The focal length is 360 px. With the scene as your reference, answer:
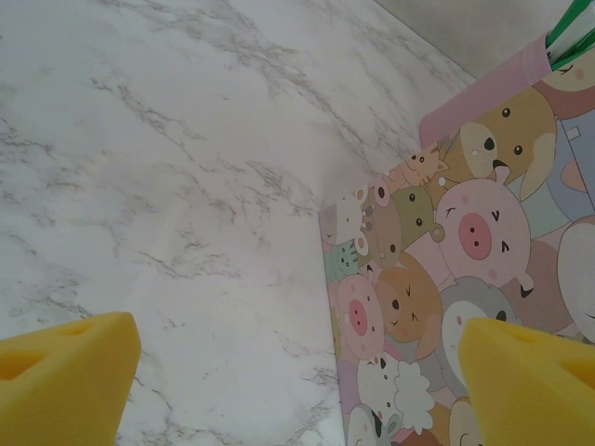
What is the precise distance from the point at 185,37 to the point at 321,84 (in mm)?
150

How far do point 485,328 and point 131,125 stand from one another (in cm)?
29.3

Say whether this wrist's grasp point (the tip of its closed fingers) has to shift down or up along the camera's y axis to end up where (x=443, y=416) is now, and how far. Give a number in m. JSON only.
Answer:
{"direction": "down", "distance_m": 0.086}

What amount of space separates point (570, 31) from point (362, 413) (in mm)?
366

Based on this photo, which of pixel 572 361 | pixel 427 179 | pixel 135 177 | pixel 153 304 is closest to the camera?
pixel 572 361

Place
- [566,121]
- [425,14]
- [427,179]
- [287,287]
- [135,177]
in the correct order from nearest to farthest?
[566,121] < [427,179] < [135,177] < [287,287] < [425,14]

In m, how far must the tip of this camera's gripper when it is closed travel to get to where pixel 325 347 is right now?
0.236

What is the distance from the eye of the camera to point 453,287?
212mm

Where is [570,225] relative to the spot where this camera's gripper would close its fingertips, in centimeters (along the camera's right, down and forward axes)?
(12.1, -2.8, 6.4)

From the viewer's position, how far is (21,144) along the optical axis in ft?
0.829

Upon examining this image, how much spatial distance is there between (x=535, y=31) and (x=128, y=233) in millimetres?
599

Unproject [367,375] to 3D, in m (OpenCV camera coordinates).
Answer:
(0.055, 0.117, 0.274)

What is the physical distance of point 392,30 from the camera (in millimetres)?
502

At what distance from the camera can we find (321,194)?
14.22 inches

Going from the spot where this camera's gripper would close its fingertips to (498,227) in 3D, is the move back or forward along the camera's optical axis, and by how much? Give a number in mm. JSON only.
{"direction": "forward", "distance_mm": 93}

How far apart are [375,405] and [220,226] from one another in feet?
0.600

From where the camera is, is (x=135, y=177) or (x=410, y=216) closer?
(x=410, y=216)

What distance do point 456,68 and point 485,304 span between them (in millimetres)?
479

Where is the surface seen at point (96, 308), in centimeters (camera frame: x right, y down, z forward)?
(-13.6, 5.9, 24.5)

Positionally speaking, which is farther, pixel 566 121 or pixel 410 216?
pixel 410 216

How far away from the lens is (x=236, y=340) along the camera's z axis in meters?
0.282

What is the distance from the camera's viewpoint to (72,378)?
0.229 feet

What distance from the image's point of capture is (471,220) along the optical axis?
0.665 feet

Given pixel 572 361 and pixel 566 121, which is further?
pixel 566 121

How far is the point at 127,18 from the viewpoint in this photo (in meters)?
0.319

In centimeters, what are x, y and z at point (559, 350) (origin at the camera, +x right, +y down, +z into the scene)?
(5.3, 2.6, 7.2)

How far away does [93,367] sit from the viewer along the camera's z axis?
3.01 inches
